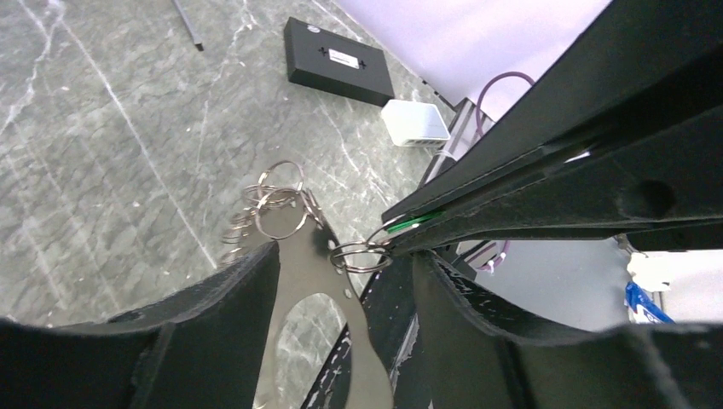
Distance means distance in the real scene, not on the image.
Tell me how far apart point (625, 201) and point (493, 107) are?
0.679 metres

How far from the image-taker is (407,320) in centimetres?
40.9

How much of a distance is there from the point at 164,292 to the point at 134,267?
0.032 meters

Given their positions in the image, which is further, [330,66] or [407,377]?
[330,66]

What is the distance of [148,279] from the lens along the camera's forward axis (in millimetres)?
302

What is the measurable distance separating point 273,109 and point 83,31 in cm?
20.2

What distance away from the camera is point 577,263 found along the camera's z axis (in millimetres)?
644

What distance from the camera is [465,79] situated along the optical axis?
2.240 ft

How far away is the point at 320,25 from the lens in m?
0.576

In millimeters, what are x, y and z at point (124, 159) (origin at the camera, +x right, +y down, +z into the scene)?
(-217, -43, 335)

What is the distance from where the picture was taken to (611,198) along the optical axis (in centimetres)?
7.7

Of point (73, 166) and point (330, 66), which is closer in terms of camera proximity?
point (73, 166)

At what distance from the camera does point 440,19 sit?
628mm

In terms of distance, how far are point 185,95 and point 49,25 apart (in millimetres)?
132

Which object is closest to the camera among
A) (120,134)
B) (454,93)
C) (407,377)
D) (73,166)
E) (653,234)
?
(653,234)

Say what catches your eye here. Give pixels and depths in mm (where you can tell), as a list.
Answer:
- green-headed key (413, 221): 119 mm
- small split ring (363, 256)
- black box (339, 61): 519 mm
- white block (415, 123): 554 mm

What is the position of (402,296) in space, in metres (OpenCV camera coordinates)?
(0.048, 0.103, 0.422)

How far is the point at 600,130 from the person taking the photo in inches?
3.11
